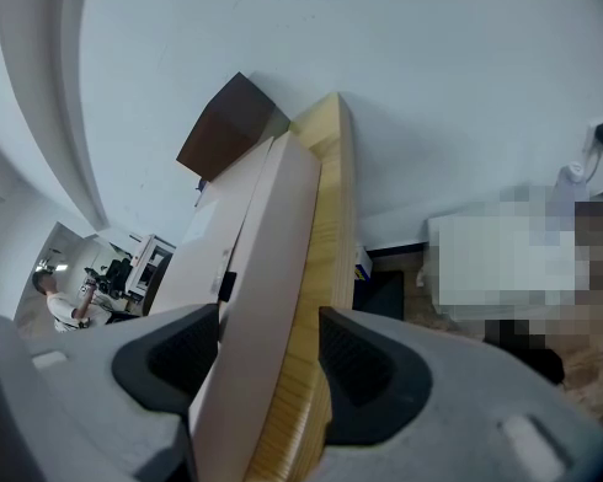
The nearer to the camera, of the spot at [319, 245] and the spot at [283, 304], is the spot at [283, 304].
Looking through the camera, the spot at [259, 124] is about 270 mm away.
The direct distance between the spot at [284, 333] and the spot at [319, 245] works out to 75 mm.
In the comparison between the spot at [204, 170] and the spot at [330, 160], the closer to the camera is the spot at [330, 160].
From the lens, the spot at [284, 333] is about 134 mm away.
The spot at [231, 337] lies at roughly 105 mm from the camera.
